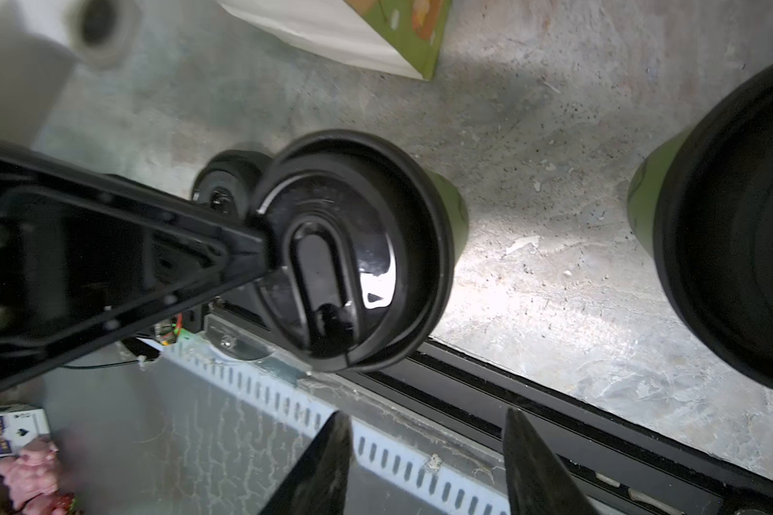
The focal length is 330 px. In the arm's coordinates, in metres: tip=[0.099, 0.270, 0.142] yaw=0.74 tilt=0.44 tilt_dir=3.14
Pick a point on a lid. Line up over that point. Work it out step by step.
Lid: at (767, 235)
Where the gripper would land: (489, 288)
Error right in the picture ≈ 0.081 m
Error up in the picture ≈ 0.056 m
Picture right, in the arm's axes = (cos(yaw), sin(yaw)) = (cos(0.74), sin(0.74)) = (0.738, 0.674)
Picture up, in the arm's axes = (-sin(yaw), cos(yaw)) = (-0.674, 0.738)
Move = error right × picture right + error up × picture up = 0.081 × (0.738, 0.674) + 0.056 × (-0.674, 0.738) = (0.022, 0.096) m
Target = tip + move = (0.099, 0.270) + (0.022, 0.096) = (0.121, 0.366) m
Distance to move = √(0.022² + 0.096²) = 0.098 m
Lined up already (within 0.02 m)? 0.098 ≥ 0.02, so no
